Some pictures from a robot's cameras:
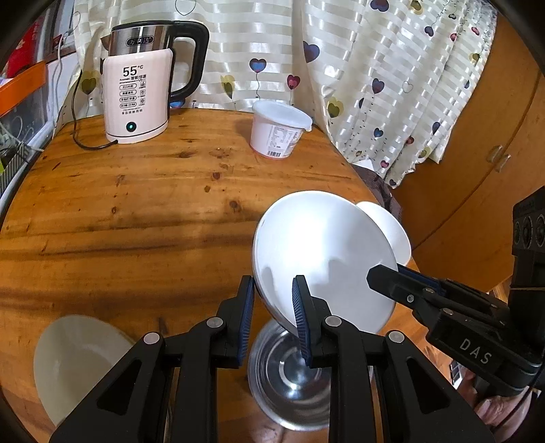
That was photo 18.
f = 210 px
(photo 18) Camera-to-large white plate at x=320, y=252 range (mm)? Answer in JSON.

{"estimate_mm": 171}

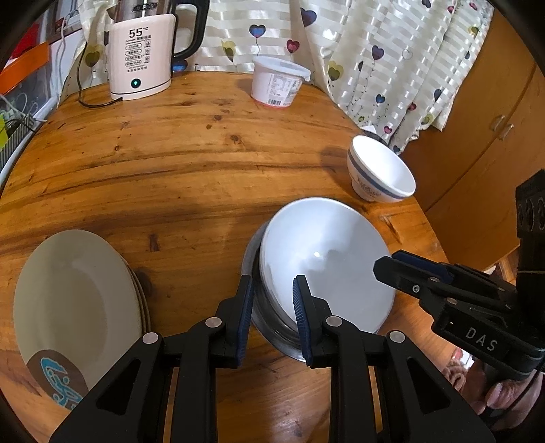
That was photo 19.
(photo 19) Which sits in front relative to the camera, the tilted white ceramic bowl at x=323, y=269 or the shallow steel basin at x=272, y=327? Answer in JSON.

{"estimate": "shallow steel basin"}

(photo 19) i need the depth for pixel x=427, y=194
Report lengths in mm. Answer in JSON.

{"estimate_mm": 801}

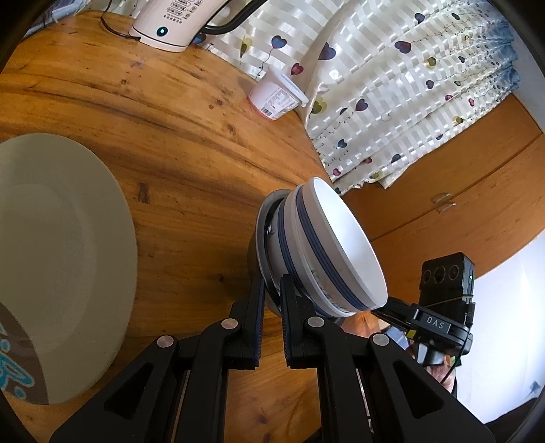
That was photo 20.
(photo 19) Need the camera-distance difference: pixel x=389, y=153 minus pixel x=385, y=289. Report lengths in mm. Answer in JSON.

{"estimate_mm": 128}

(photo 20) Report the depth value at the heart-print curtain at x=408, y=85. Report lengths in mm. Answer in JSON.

{"estimate_mm": 596}

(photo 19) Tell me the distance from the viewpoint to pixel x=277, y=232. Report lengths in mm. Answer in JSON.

{"estimate_mm": 145}

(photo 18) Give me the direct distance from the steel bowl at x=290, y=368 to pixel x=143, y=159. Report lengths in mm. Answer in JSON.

{"estimate_mm": 371}

